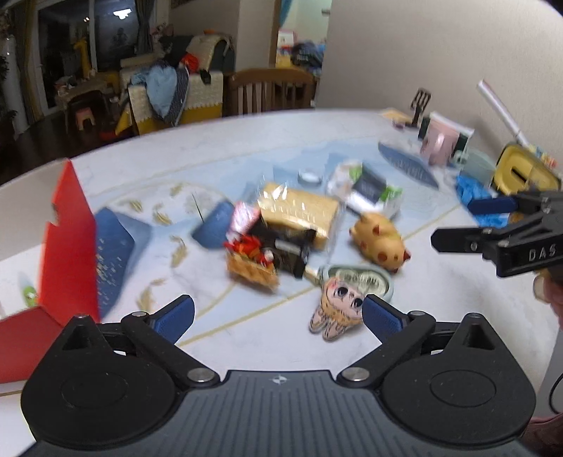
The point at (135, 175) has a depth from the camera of 399 mm.
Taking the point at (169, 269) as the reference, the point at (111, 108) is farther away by 1813 mm.
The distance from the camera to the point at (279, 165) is 450 mm.
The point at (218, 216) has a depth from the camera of 343 mm.
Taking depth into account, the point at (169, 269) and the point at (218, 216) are 100 mm apart.
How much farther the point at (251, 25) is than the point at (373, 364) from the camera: 1491 mm.
